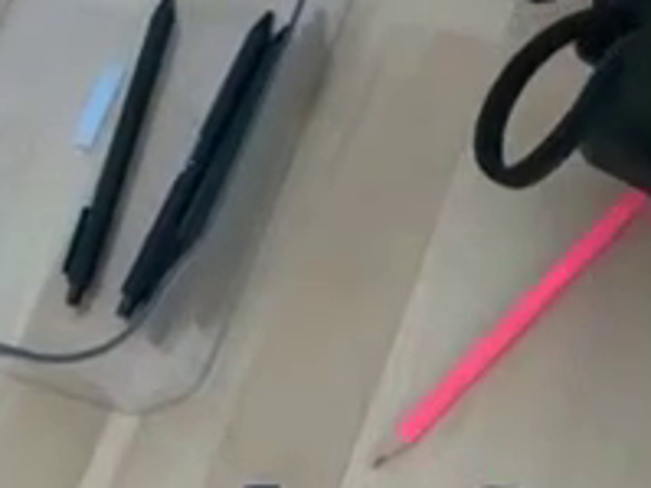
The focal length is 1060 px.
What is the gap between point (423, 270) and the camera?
0.423 metres

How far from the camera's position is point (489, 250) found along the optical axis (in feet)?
1.390

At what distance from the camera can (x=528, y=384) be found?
401mm

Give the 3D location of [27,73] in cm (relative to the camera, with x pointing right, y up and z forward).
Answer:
(-13.2, 7.4, 47.5)

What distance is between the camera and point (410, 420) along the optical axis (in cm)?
39.7

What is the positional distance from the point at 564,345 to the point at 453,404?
0.048 m

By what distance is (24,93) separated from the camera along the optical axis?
471mm

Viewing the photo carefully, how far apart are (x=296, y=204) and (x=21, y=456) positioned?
149mm

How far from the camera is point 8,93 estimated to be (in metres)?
0.472

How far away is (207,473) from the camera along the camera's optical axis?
1.303ft

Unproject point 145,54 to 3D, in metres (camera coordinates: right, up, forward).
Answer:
(-0.078, 0.081, 0.466)

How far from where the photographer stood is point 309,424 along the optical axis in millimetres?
402

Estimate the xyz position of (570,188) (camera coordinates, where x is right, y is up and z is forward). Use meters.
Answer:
(0.097, 0.021, 0.431)

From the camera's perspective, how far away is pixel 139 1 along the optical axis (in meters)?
0.485
